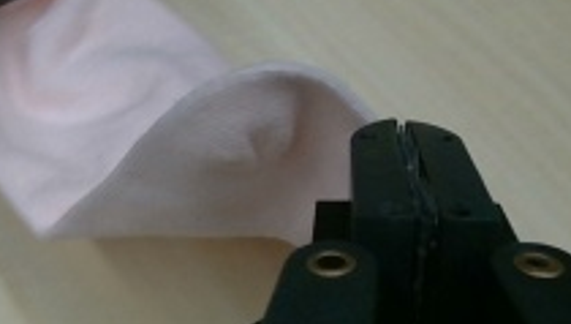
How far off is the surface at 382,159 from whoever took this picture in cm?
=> Roughly 9.3 cm.
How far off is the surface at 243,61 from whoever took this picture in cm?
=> Roughly 22.7 cm.
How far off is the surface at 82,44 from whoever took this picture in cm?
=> Roughly 19.8 cm.
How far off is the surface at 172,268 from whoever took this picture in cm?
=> Roughly 19.1 cm.
